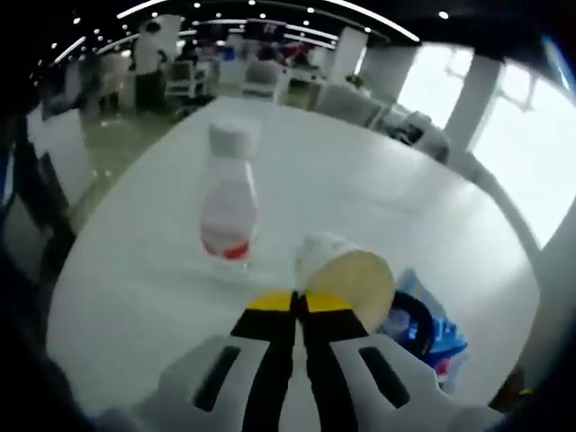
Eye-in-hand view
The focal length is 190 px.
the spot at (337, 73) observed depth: 417.6 centimeters
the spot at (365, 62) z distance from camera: 424.7 centimeters
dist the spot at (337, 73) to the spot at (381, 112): 434.4 centimeters
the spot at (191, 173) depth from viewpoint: 32.5 centimeters
